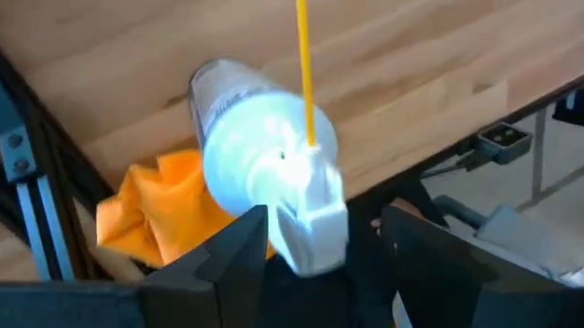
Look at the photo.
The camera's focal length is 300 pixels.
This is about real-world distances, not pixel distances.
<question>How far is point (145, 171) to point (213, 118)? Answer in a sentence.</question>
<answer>The distance separating point (145, 171) and point (213, 118) is roughly 0.13 meters.</answer>
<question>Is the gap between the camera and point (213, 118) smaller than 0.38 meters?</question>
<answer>Yes.</answer>
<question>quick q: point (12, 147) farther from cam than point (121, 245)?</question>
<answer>No.</answer>
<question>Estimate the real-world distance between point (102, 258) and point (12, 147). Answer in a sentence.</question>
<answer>As the crow flies, point (102, 258) to point (12, 147) is 0.15 meters.</answer>
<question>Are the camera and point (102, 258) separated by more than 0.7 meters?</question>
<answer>No.</answer>
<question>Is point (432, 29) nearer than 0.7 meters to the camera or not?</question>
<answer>Yes.</answer>
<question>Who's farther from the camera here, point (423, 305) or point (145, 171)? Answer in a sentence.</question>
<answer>Out of point (423, 305) and point (145, 171), the one further from the camera is point (145, 171).</answer>
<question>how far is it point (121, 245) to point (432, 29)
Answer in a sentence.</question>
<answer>The 3D distance between point (121, 245) and point (432, 29) comes to 0.39 meters.</answer>
